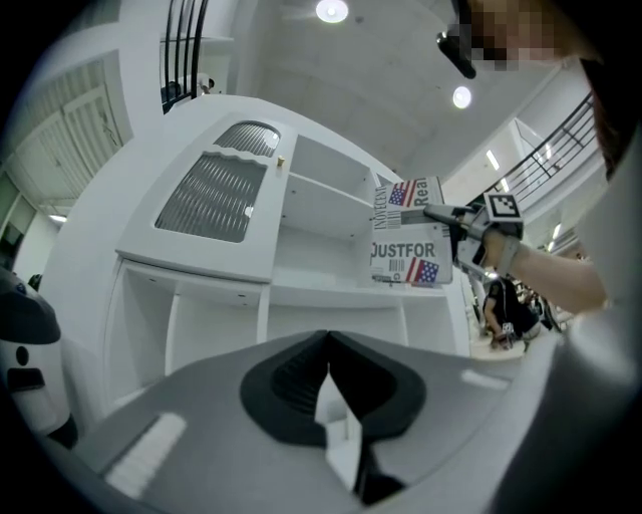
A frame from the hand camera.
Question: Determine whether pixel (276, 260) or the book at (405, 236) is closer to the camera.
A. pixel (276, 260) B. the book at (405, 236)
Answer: B

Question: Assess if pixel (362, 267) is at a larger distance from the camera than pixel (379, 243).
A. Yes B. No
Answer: A

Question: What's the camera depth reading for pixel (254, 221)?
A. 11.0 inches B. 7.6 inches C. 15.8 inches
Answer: A

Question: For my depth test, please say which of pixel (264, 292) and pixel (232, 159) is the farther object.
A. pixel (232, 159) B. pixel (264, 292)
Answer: A

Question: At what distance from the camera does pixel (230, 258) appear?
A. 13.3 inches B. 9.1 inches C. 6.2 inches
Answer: B

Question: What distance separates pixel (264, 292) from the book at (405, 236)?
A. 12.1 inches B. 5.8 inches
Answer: A

